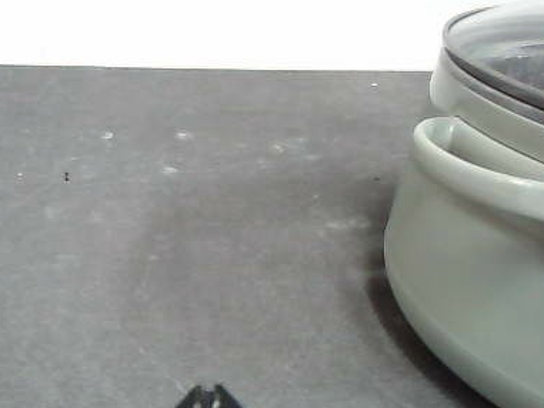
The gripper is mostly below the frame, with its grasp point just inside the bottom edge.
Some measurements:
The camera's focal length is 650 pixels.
How far do I need to slide sideways to line up with the pot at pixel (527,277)?
(a) 11.5 cm to the right
(b) 11.5 cm to the left
a

How much reach is still needed along the approach axis to get level with the pot?
(a) 17.3 cm
(b) 6.4 cm
(c) 10.5 cm
c

